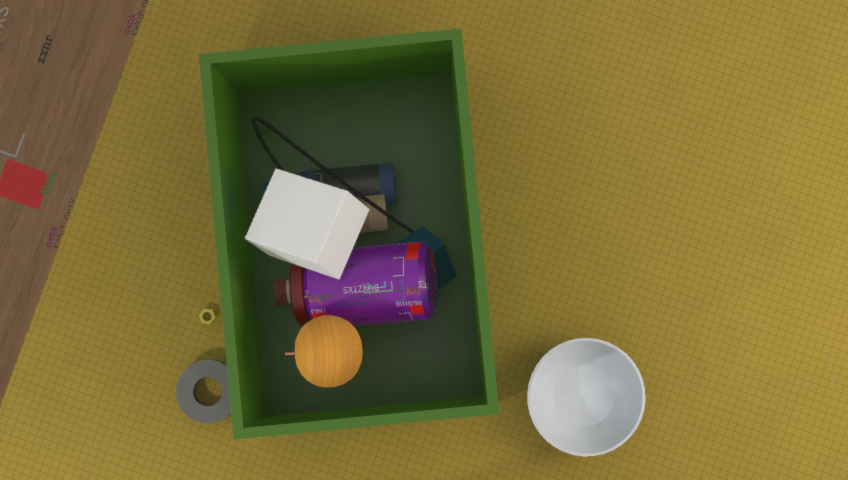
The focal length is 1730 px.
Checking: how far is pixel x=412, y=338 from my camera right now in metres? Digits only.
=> 1.9
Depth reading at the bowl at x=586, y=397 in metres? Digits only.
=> 1.9
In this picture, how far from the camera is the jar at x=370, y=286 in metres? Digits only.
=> 1.7
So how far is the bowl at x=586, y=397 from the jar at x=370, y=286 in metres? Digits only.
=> 0.3
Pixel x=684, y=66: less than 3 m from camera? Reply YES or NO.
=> YES.
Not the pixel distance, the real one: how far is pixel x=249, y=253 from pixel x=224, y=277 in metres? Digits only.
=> 0.2
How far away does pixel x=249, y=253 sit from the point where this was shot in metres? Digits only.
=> 1.9
